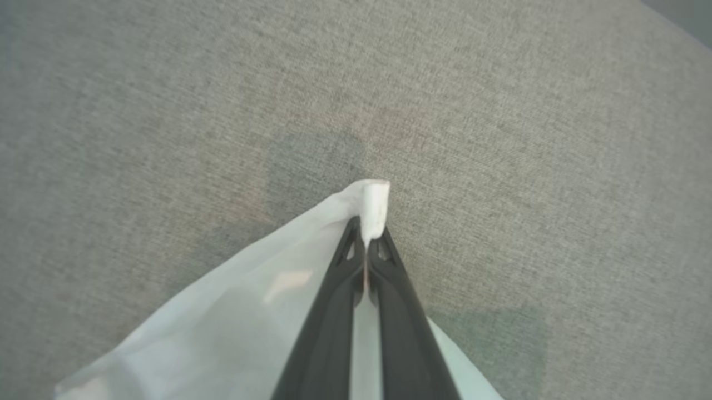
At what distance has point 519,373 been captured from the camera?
0.113m

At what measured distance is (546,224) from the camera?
0.112 m

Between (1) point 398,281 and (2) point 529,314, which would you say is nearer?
(1) point 398,281

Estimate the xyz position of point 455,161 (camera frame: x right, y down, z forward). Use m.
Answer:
(0.039, -0.015, 0.107)

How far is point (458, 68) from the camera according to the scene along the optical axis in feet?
0.354

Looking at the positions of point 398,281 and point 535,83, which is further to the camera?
point 535,83

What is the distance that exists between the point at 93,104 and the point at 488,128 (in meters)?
0.147

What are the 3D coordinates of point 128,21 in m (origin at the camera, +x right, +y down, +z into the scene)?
(-0.082, -0.065, 0.094)

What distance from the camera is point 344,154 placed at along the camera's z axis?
103mm

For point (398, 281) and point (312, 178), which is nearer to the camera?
point (398, 281)

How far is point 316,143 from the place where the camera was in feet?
0.333

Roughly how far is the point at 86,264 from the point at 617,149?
218 millimetres

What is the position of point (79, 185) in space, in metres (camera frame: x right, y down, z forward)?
(-0.098, -0.005, 0.094)

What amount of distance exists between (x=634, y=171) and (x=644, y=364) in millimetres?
91

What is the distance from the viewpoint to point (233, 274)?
0.098 metres

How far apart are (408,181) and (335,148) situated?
0.031 metres

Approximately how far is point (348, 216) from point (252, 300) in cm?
4.6

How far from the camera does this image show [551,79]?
0.369 ft

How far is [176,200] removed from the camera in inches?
3.82

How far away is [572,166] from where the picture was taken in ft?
0.371
